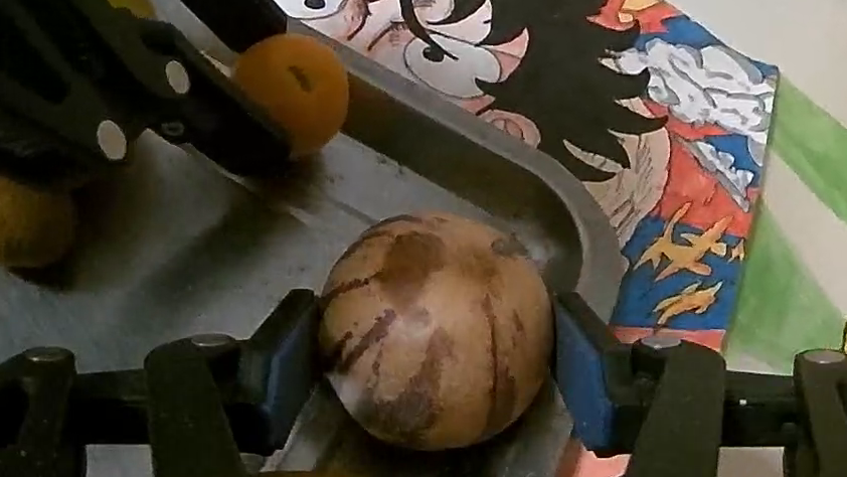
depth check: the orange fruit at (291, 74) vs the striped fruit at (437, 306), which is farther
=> orange fruit
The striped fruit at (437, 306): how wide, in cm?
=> 4.3
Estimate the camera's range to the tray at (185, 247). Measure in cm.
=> 17.9
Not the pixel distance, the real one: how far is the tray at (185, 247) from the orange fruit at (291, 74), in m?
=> 0.051
